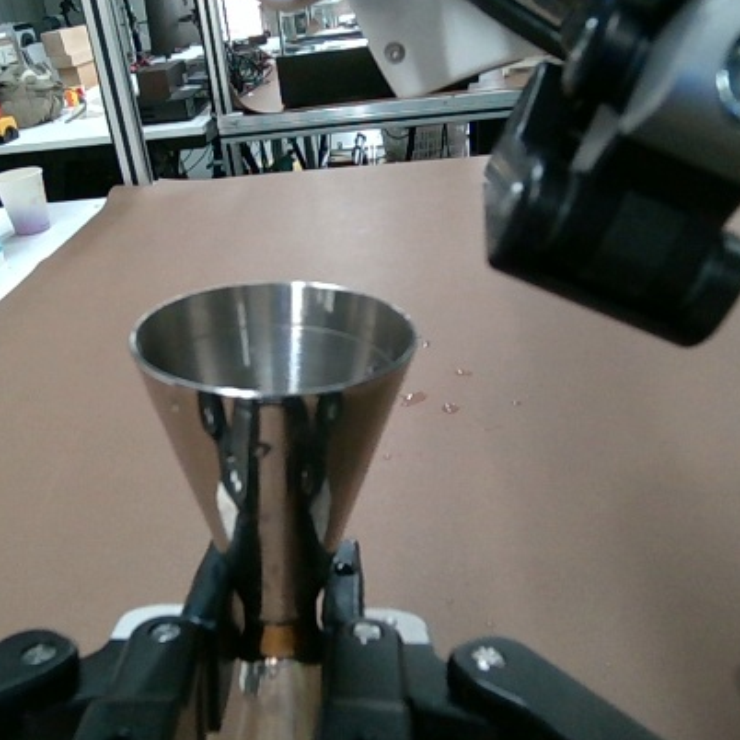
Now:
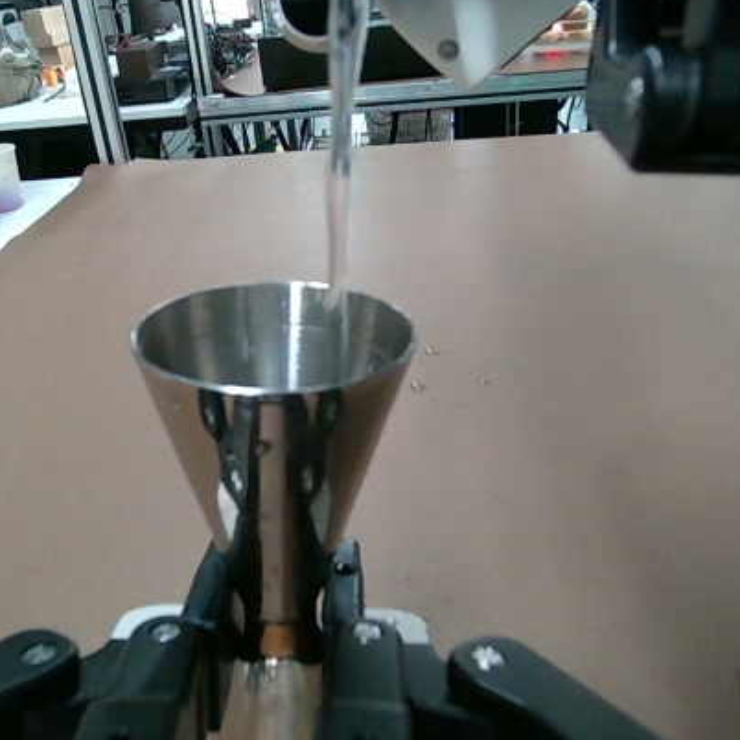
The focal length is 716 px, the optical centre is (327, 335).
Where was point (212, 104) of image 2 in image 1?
[231, 122]
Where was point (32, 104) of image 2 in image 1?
[54, 124]
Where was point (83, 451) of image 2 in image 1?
[121, 475]
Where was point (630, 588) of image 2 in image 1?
[668, 610]
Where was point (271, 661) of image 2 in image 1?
moved
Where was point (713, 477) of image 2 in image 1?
out of view
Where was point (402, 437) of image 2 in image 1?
[434, 458]
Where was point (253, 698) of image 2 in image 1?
moved
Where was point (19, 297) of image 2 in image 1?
[50, 320]
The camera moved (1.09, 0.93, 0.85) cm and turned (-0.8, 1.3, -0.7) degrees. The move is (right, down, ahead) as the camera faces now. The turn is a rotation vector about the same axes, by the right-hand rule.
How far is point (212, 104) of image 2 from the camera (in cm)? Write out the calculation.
In image 1: (231, 122)
Lens distortion: small
With the camera's turn undone = (231, 122) rotated by (0.8, -1.3, 0.7) degrees = (217, 109)
Parallax in x = 217 - 212 = 5 px, too small to triangulate
Estimated depth ≈ 169.9 cm
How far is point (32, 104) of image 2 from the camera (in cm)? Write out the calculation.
In image 1: (54, 124)
Lens distortion: small
With the camera's turn undone = (54, 124) rotated by (0.8, -1.3, 0.7) degrees = (37, 108)
Parallax in x = 37 - 32 = 5 px, too small to triangulate
Estimated depth ≈ 190.9 cm
